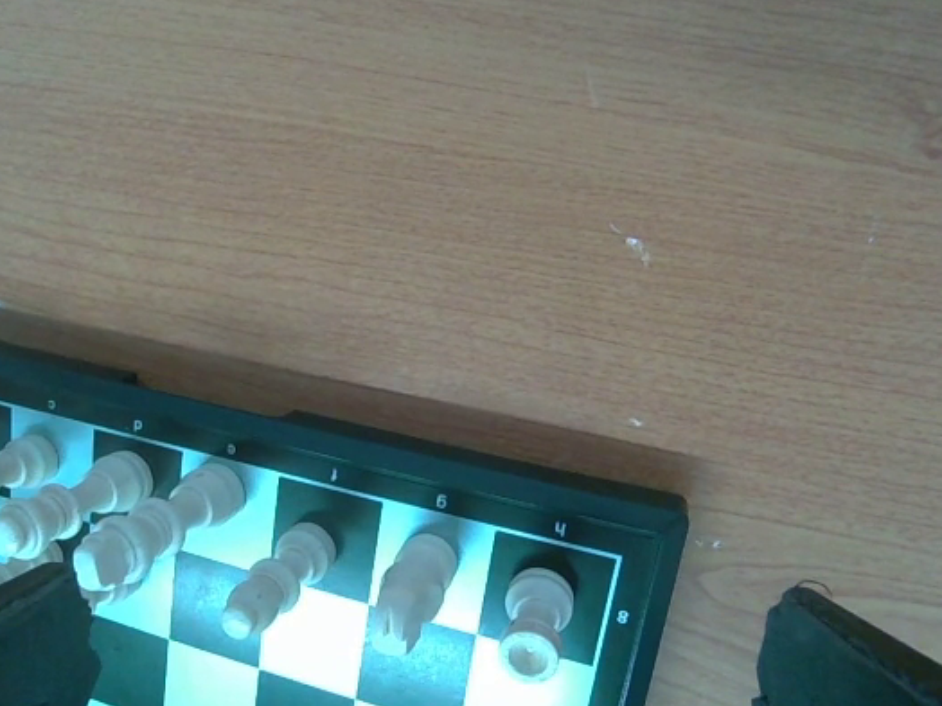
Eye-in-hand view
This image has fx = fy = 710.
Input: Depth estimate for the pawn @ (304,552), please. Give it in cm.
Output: 18.9cm
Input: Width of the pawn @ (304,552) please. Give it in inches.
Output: 0.5in
